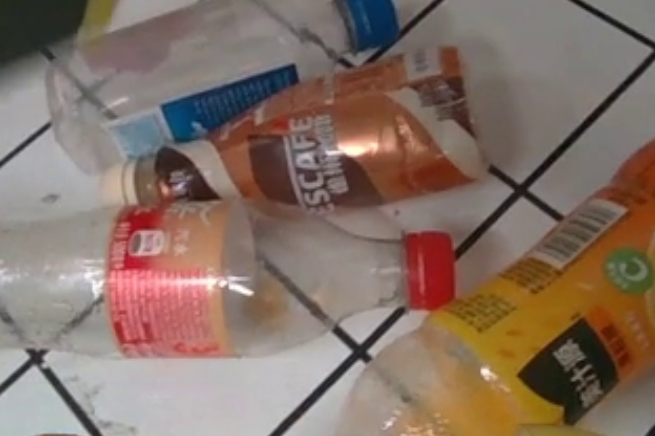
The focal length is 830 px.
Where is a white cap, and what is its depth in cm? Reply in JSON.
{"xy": [118, 191], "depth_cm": 36.2}
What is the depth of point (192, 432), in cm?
33.2
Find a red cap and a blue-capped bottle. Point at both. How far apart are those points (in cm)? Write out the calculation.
Red cap: at (431, 258), depth ~ 30.6 cm
Blue-capped bottle: at (133, 91), depth ~ 36.5 cm
Difference across the image ~ 13.8 cm
Depth difference = 36.5 - 30.6 = 5.9 cm
Straight-line distance = sqrt(difference across the image**2 + depth difference**2) = sqrt(13.8**2 + 5.9**2) = 15.0 cm
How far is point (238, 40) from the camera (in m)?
0.379
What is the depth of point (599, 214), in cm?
29.1
